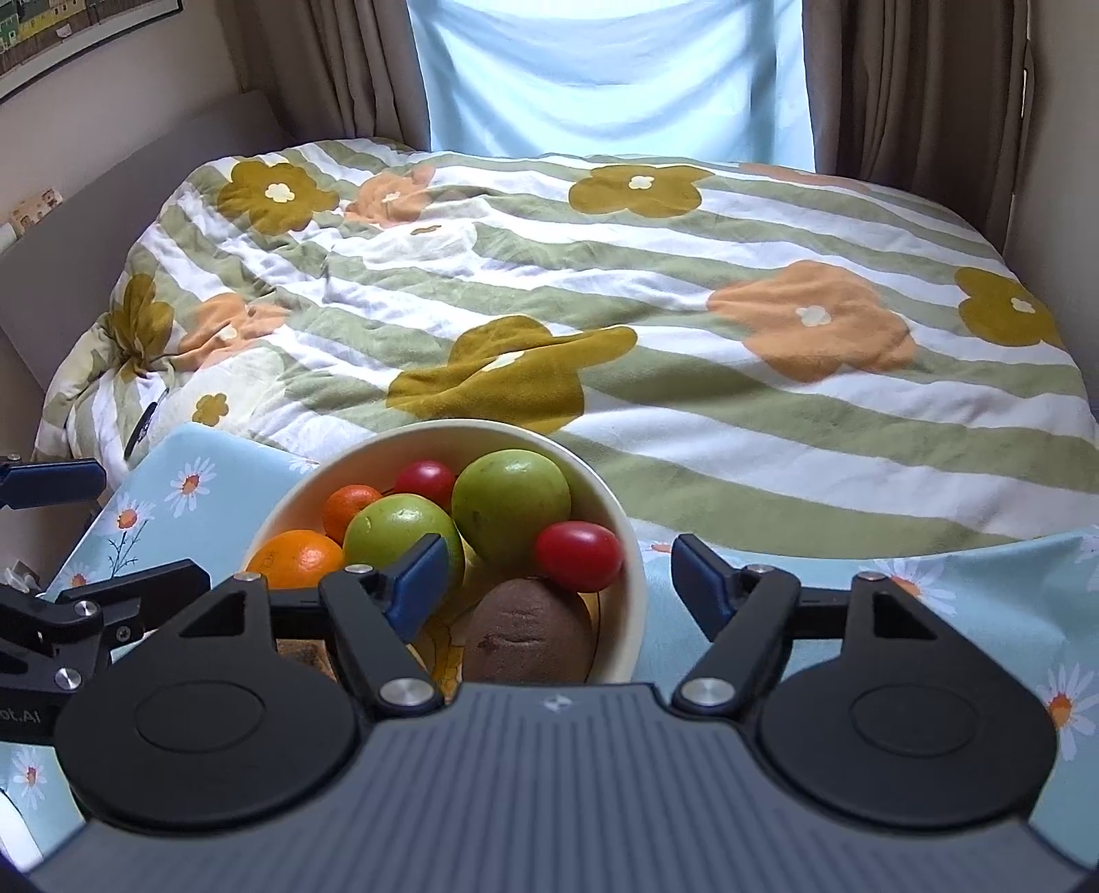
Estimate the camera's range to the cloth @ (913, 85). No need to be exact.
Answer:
It's 75 cm away.
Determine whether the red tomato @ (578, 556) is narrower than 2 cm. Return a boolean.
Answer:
False
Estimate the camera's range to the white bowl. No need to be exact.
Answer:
27 cm from the camera.
